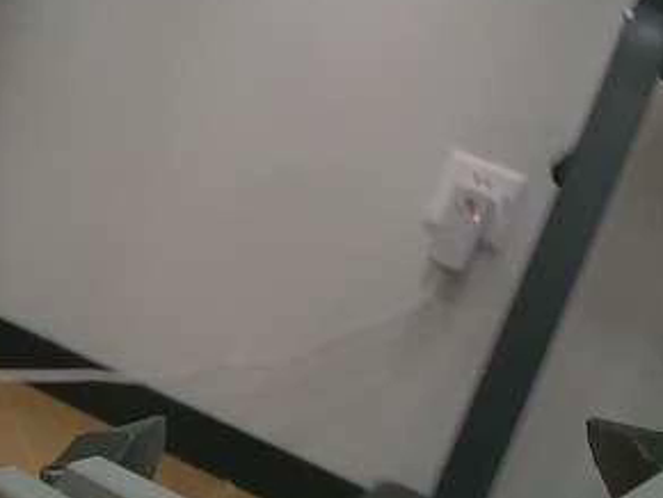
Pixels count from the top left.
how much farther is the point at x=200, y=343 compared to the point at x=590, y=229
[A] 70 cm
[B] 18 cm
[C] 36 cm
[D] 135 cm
C
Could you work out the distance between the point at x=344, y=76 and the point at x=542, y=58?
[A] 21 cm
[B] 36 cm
A
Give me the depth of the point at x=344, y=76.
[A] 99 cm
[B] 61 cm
A
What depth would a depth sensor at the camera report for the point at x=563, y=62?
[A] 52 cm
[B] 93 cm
B
